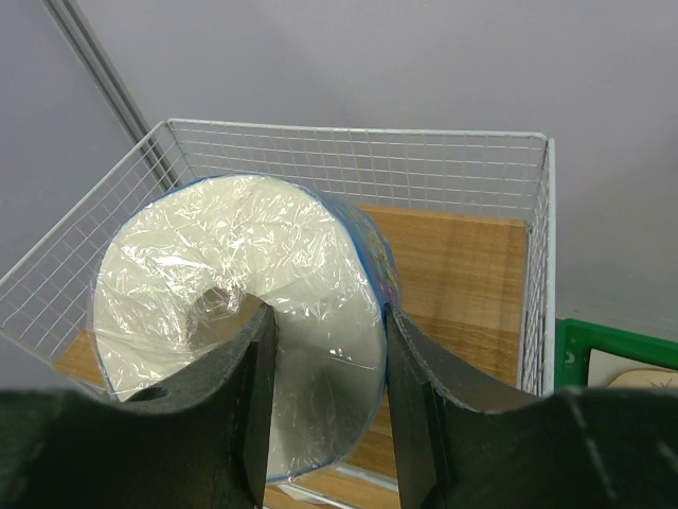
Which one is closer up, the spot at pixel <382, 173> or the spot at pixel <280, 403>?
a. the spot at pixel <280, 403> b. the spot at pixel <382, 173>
a
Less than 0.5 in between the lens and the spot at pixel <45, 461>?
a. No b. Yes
a
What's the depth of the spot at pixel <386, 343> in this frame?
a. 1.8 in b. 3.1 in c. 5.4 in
c
